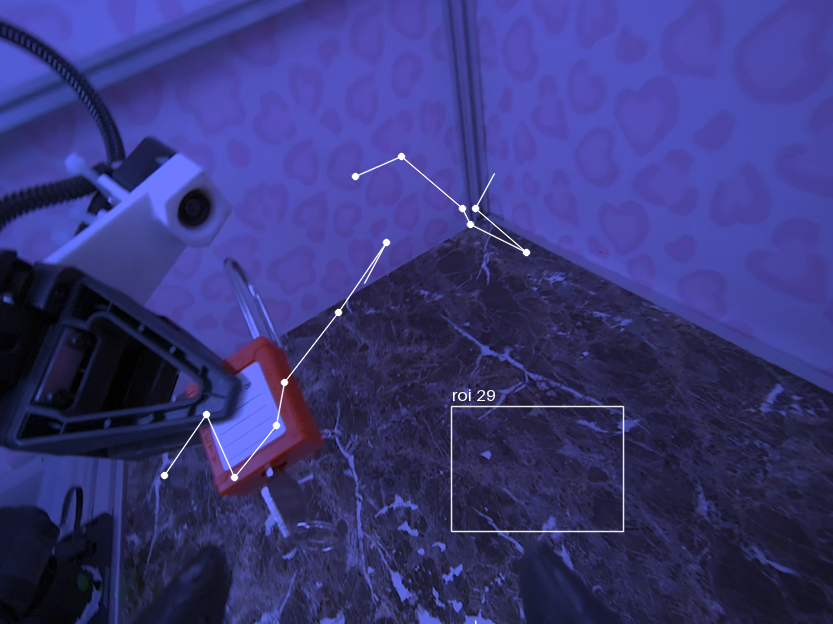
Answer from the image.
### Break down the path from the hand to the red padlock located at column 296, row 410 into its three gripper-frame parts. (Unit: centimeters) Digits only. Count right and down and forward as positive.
[-2.6, +0.0, +5.9]

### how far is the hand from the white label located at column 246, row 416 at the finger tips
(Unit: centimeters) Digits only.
7.6

